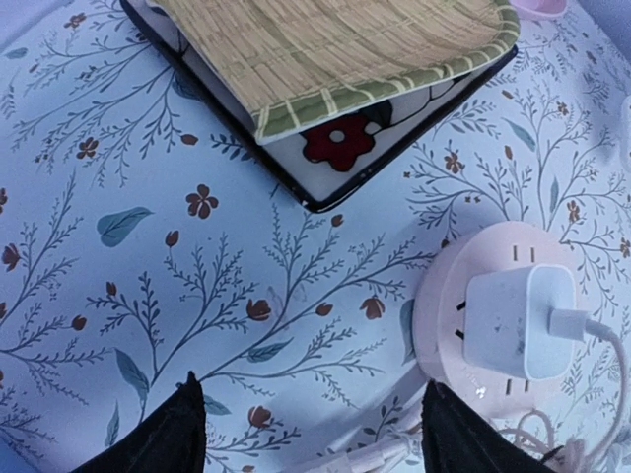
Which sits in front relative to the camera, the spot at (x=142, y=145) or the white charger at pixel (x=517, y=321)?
The white charger at pixel (x=517, y=321).
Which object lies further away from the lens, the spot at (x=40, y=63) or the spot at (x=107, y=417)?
The spot at (x=40, y=63).
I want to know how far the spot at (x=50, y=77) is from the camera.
6.6 inches.
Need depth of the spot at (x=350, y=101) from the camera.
5.2 inches.
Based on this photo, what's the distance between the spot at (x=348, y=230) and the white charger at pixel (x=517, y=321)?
3.6 inches.
